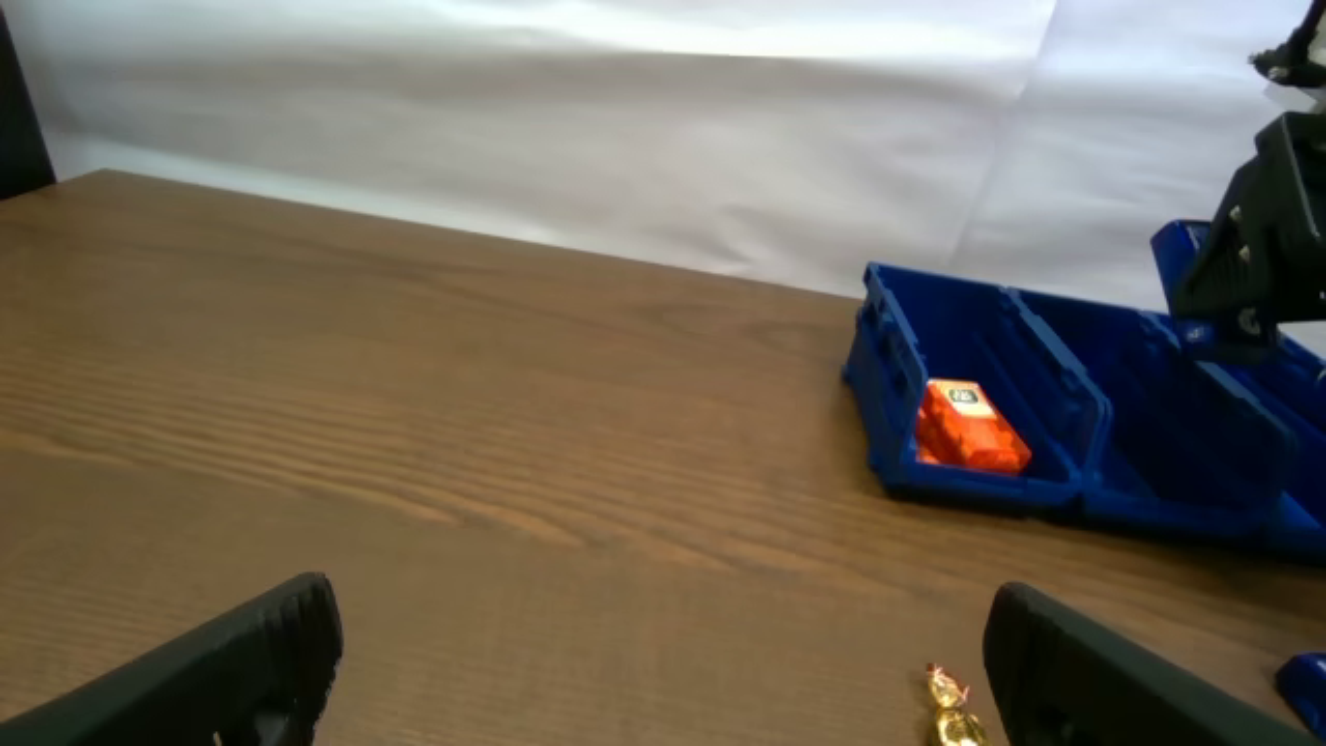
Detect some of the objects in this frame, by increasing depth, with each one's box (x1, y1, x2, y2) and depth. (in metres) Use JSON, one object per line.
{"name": "orange snack package", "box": [916, 379, 1032, 475], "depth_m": 0.378}
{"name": "blue plastic bin", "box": [1019, 290, 1295, 541], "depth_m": 0.399}
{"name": "blue plastic bin", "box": [1152, 222, 1326, 562], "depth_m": 0.441}
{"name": "dark blue object", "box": [843, 263, 1326, 560], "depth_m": 0.455}
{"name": "blue plastic bin", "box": [843, 263, 1108, 512], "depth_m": 0.491}

